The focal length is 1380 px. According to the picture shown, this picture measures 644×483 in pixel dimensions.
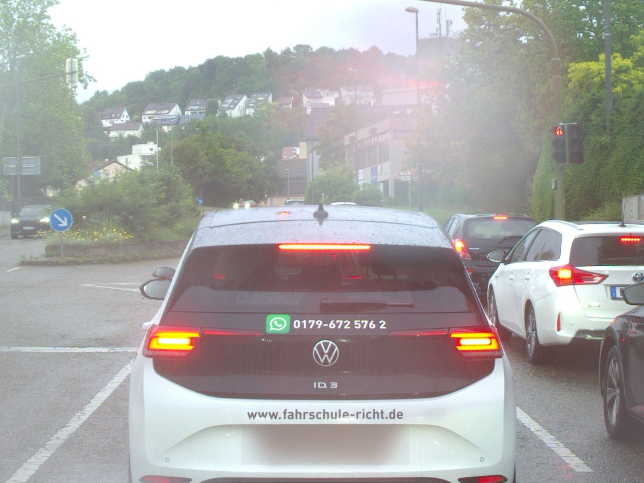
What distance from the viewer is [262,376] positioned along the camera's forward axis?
5748 millimetres

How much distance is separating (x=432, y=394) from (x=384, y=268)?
569 millimetres

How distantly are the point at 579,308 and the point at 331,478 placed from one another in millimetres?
7709

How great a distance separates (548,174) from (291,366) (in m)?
31.1

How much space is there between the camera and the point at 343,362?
5747 mm

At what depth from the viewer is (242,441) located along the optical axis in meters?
5.76

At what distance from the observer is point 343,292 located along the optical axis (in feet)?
18.9

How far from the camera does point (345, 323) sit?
19.1 ft

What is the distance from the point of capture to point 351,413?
572 centimetres

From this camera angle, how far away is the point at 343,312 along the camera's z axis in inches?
229

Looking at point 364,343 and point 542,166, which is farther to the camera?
point 542,166

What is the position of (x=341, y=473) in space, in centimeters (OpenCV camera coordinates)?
(8, 95, 571)

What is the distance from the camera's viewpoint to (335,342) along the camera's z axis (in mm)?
5790

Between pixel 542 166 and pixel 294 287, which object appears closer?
pixel 294 287

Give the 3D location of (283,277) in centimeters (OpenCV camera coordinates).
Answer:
(-16, 15, 580)

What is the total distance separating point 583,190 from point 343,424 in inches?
1103

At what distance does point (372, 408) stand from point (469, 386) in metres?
0.45

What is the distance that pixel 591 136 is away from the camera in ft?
95.0

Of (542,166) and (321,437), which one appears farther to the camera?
(542,166)

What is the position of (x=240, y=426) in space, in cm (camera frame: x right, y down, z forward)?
(-34, 76, 572)

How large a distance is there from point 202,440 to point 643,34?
49.8m
